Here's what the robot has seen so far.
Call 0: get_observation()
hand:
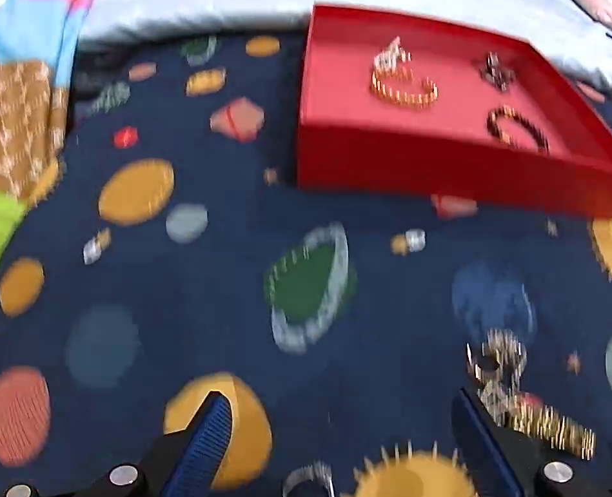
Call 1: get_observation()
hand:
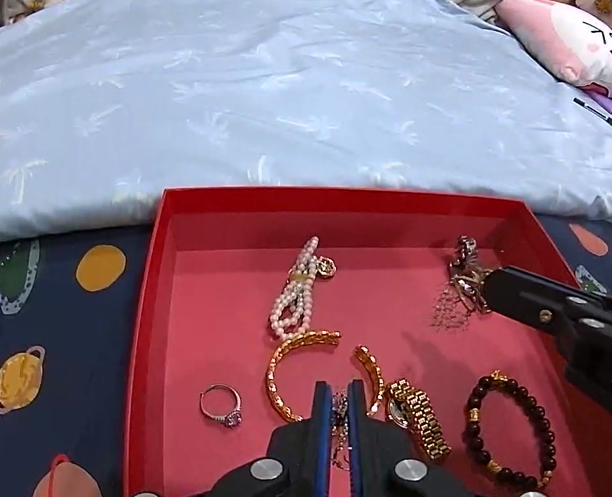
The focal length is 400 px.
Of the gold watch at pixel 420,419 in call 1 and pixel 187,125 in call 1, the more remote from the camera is pixel 187,125 in call 1.
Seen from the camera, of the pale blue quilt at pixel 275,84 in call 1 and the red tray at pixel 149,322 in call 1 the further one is the pale blue quilt.
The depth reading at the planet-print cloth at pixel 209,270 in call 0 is 20 centimeters.
